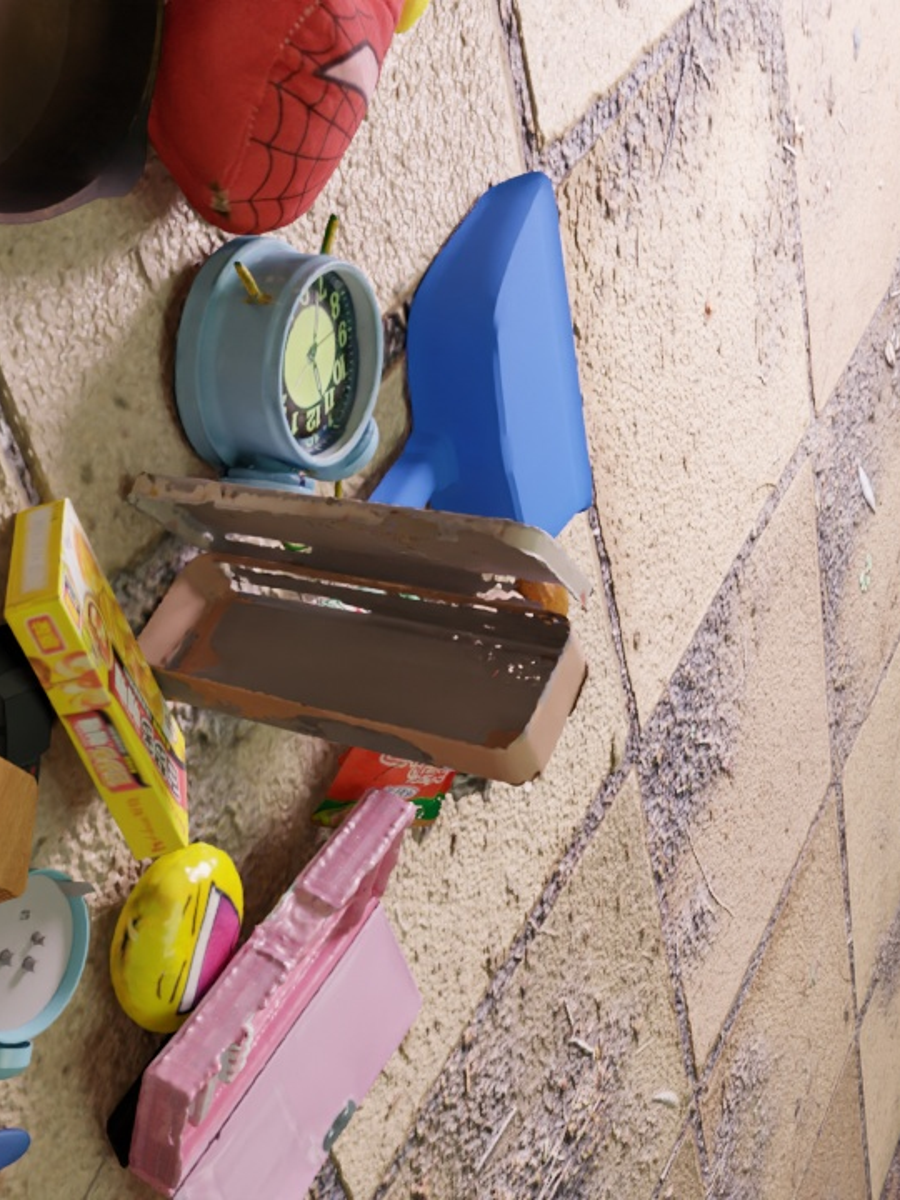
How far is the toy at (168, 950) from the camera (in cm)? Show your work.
Opposite edges: (225, 852), (127, 1015)
True span ≈ 9.5 cm
Span in pixels = sqrt((225 - 127)^2 + (1015 - 852)^2) = 190 px
Focal length ≈ 1530 px
Distance from the camera = focal length * true span / span in pixels = 1530 * 9.5 / 190 = 76.5 cm
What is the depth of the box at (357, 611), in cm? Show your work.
Opposite edges: (147, 620), (586, 681)
True span ≈ 19.7 cm
Span in pixels = sqrt((586 - 147)^2 + (681 - 620)^2) = 443 px
Distance from the camera = focal length * true span / span in pixels = 1530 * 19.7 / 443 = 68.0 cm
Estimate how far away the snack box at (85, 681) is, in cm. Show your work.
Opposite edges: (19, 512), (181, 848)
True span ≈ 16.3 cm
Span in pixels = sqrt((181 - 19)^2 + (848 - 512)^2) = 373 px
Distance from the camera = focal length * true span / span in pixels = 1530 * 16.3 / 373 = 66.9 cm
